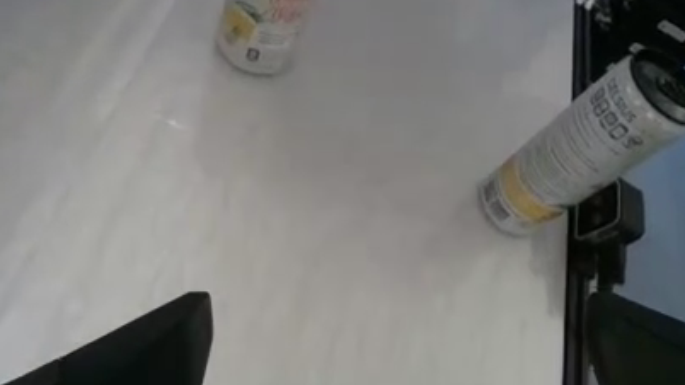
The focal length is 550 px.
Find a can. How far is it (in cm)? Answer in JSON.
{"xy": [639, 108], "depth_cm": 30.6}
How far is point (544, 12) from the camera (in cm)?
59.2
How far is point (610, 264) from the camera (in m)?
0.421
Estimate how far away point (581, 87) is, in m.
0.555
